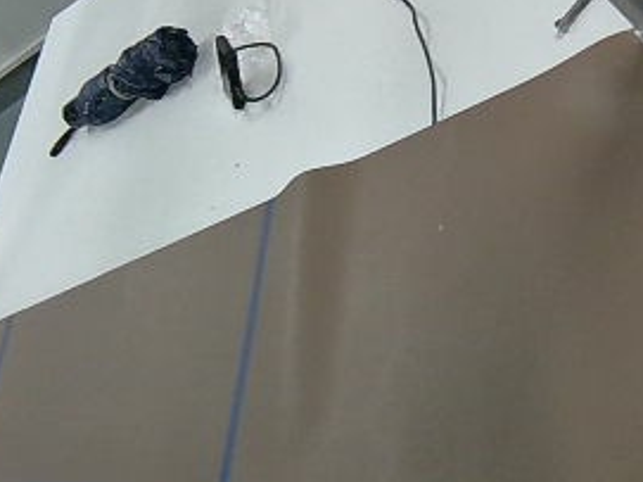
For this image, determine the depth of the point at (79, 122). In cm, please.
I'd estimate 150.6cm.
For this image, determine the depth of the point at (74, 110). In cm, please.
About 151.6cm.
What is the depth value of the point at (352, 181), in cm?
Looks like 84.8cm.
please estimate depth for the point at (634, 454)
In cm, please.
Roughly 56.3cm from the viewpoint.
